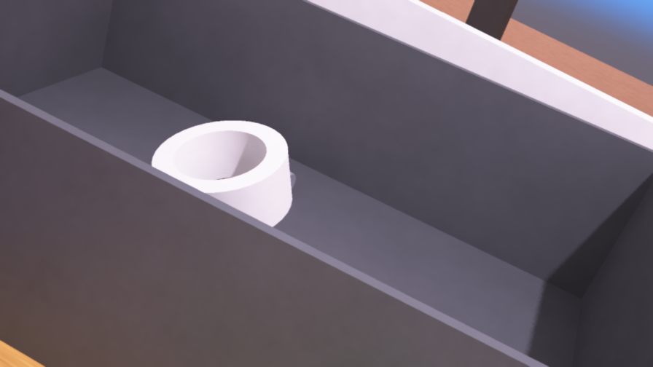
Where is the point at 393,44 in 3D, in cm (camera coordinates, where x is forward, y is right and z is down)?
(72.6, 6.6, -13.5)

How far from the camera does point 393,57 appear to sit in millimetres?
731

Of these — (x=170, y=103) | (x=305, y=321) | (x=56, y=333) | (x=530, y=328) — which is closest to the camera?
(x=305, y=321)

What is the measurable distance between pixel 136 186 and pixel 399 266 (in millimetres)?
355

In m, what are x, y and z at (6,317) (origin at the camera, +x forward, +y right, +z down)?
(0.475, -0.204, 0.085)

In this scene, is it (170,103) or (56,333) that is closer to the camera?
(56,333)

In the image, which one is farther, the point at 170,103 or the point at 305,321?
the point at 170,103

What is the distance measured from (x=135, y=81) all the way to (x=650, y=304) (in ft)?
1.95

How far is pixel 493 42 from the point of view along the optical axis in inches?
34.84

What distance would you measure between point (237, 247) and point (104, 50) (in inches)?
21.46

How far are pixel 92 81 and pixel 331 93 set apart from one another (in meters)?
0.27

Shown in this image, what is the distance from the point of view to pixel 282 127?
2.643ft

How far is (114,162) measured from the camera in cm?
39.6

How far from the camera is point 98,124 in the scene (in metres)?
0.75

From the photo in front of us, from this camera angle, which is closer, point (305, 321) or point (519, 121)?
point (305, 321)

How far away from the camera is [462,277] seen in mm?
716

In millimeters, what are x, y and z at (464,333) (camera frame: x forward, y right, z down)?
(355, 66, 71)

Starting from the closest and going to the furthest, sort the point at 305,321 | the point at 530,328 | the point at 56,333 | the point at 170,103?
the point at 305,321 < the point at 56,333 < the point at 530,328 < the point at 170,103

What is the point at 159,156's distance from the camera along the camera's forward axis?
23.88 inches

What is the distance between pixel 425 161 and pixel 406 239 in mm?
82

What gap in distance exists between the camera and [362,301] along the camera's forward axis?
370 mm

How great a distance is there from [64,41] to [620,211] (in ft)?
1.91

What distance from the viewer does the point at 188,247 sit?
39.9 cm
